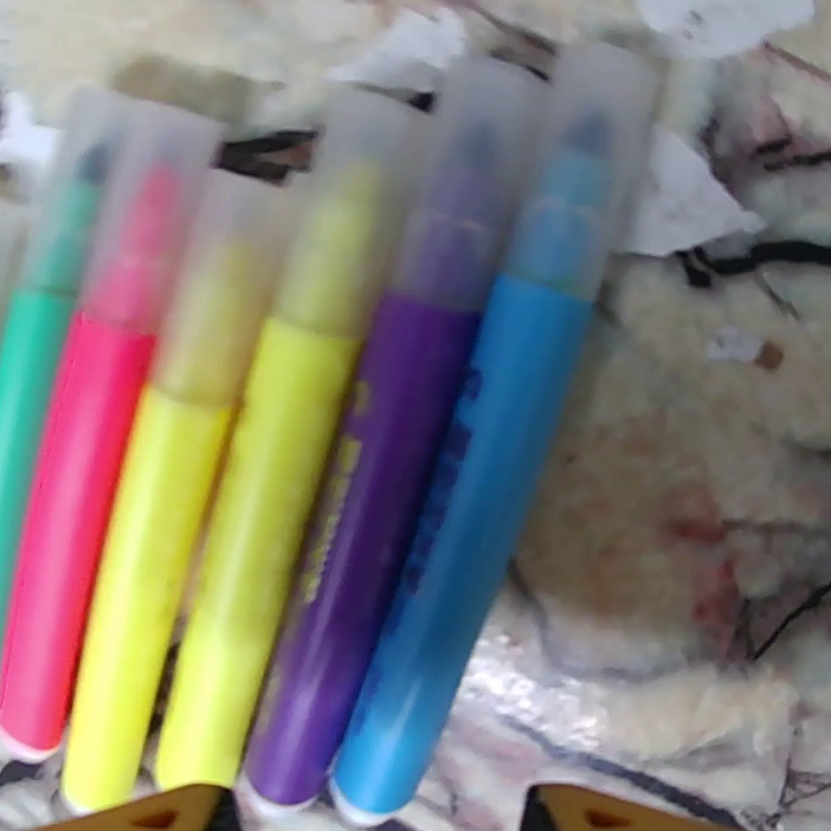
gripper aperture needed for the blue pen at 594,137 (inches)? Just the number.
0.6

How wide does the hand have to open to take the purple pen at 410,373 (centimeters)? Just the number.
1.4

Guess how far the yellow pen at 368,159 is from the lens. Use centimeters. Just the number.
11.7

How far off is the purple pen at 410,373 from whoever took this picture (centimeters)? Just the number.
11.2

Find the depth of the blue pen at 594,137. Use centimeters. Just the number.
11.4

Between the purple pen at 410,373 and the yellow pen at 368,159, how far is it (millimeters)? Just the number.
33

